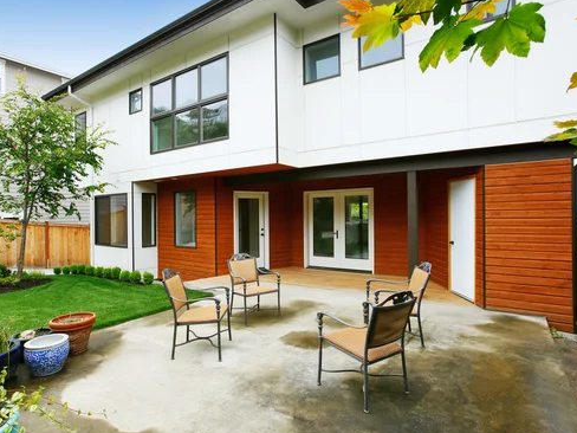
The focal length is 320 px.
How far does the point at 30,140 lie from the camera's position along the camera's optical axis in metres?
7.20

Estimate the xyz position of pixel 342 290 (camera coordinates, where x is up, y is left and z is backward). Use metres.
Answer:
(-1.49, -1.07, -6.58)

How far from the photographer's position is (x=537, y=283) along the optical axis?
4.94m

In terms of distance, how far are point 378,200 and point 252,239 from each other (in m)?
3.54

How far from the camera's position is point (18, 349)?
301 centimetres

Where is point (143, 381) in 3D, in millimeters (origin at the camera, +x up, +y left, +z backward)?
(-1539, 1357, -2968)

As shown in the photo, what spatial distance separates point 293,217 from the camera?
31.8ft

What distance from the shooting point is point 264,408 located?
99.8 inches

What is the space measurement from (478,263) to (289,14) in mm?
5661

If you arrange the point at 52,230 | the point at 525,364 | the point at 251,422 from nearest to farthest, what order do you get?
the point at 251,422 < the point at 525,364 < the point at 52,230

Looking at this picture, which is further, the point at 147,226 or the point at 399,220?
the point at 147,226

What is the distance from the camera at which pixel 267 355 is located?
3.51 meters

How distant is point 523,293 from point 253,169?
5.26 metres

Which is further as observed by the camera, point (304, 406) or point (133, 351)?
point (133, 351)

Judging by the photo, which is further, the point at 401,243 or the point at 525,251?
the point at 401,243

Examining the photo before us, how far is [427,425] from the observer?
2.38m

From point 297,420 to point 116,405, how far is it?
1.47 m

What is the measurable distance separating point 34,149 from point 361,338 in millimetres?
8353

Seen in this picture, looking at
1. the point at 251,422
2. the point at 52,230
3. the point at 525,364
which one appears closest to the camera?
the point at 251,422

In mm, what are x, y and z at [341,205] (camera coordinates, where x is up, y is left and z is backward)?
(306, -1401, -8758)

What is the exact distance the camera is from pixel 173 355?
3451mm

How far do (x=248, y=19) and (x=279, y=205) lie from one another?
4810 millimetres

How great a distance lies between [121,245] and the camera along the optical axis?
9365 millimetres
